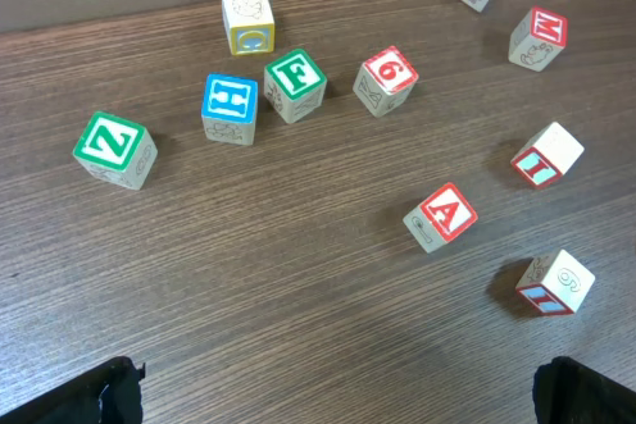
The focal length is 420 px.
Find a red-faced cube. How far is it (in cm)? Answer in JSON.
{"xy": [386, 77], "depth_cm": 27.2}
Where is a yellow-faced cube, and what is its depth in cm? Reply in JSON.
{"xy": [258, 39], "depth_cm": 27.8}
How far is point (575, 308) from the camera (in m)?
0.257
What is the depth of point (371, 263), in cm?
26.9
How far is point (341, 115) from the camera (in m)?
0.292
